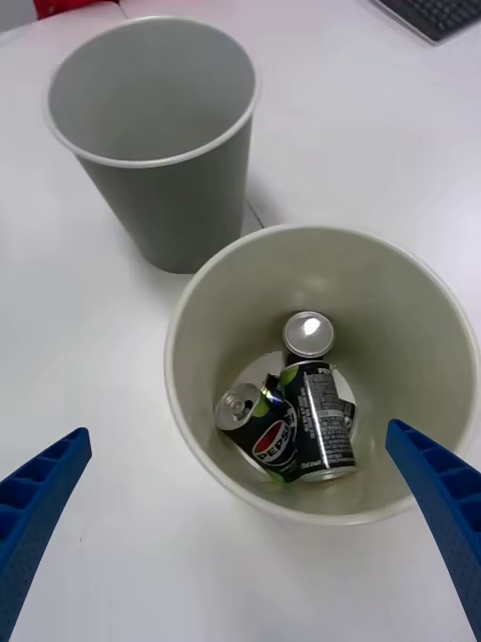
Input: Judging by the image, how wide do you think the silver-topped can located at (307, 334) is, in metres? Just the number.
Output: 0.050
Input: From the camera's point of view, which is nearer: the green bin located at (201, 301) or the silver-topped can located at (307, 334)?
Output: green bin
